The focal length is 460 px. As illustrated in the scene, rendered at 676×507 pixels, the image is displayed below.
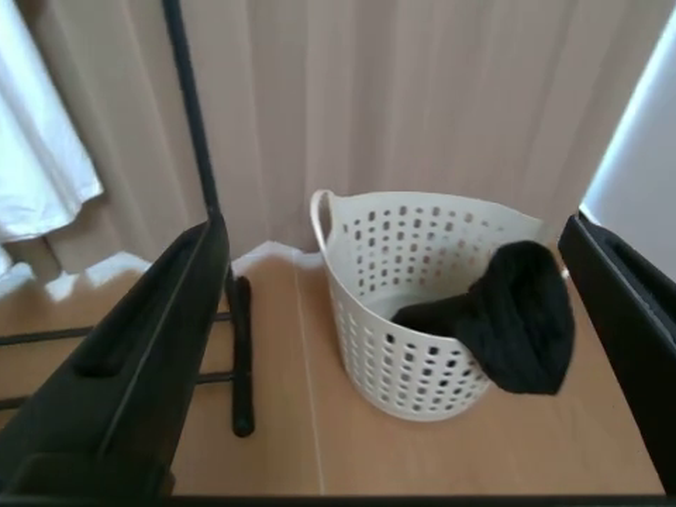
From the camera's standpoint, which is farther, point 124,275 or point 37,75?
point 124,275

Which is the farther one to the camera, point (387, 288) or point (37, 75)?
point (387, 288)

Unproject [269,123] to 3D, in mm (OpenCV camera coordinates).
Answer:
(-151, -293, 1031)

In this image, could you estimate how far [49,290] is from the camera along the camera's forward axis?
3.796 feet

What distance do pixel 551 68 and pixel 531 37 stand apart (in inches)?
3.82

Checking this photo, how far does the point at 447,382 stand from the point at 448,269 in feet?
1.135

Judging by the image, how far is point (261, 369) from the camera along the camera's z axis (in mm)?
1002

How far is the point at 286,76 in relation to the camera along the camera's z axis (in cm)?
94.2

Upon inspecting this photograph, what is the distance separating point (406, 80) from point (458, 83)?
0.401 feet

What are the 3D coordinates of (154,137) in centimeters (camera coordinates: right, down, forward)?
(-40.3, -25.6, 101.8)

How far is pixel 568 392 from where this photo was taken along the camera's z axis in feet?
3.171

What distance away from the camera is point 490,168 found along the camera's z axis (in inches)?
45.83

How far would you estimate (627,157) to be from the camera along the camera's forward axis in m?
1.110

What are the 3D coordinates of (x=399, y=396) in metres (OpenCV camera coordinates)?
(0.116, 0.265, 0.831)

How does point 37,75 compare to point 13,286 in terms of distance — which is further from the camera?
point 13,286

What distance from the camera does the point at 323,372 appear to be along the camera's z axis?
0.997 meters

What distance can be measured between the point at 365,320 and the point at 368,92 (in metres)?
0.535

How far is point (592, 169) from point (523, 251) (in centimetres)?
69.4

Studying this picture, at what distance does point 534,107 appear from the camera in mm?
1056

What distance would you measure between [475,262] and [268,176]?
53.9cm

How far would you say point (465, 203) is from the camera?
0.937 metres
